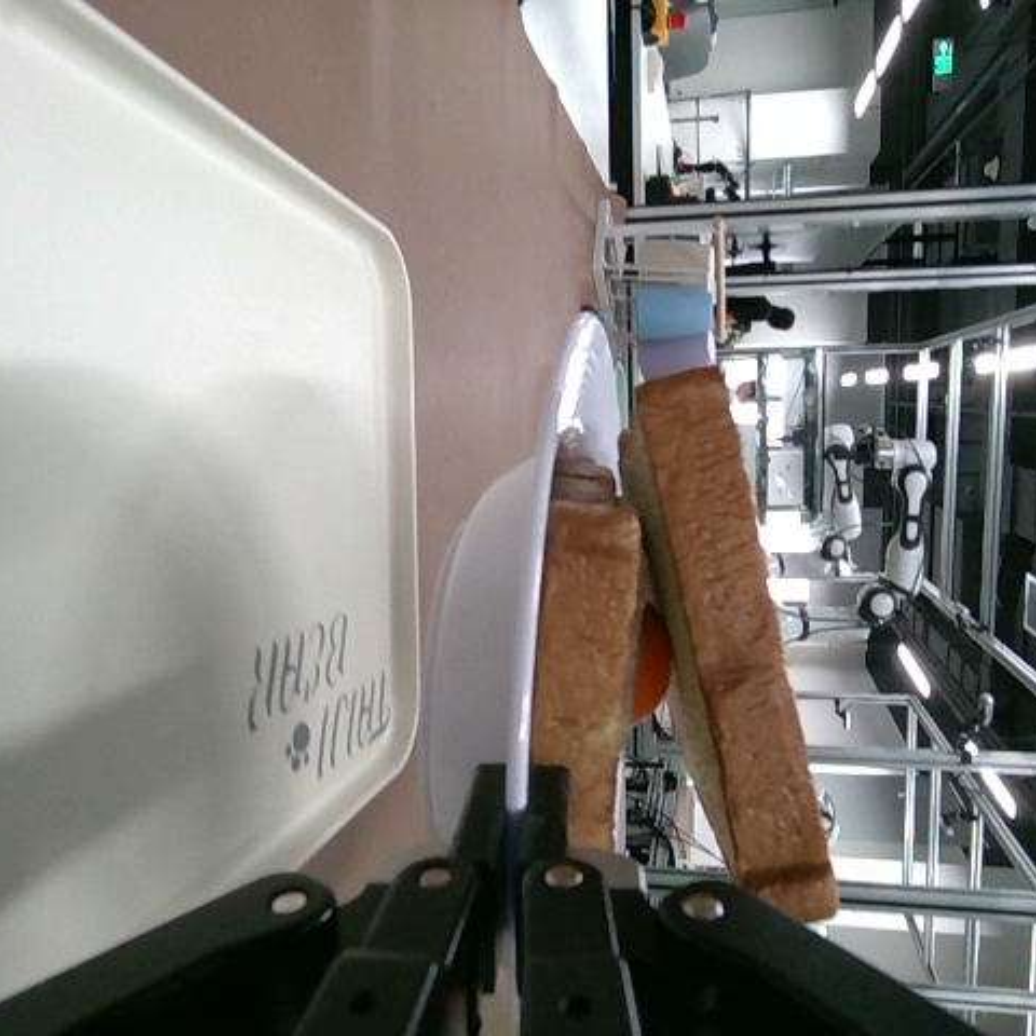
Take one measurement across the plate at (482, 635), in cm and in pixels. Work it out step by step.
Real size ≈ 12.1 cm
Edges: (442, 838), (586, 313)
Apparent size = √((586 − 442)² + (838 − 313)²) = 544 px
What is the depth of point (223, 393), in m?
0.286
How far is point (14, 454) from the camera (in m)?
0.200
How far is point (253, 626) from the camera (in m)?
0.304
